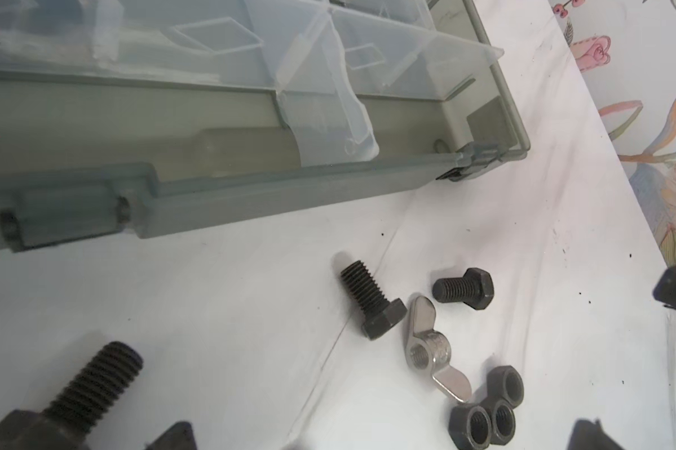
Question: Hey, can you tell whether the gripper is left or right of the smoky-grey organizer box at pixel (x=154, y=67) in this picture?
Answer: right

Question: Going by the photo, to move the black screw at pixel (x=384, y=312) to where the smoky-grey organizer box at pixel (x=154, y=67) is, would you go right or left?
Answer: left

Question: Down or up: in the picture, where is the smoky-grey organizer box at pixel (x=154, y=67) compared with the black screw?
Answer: up

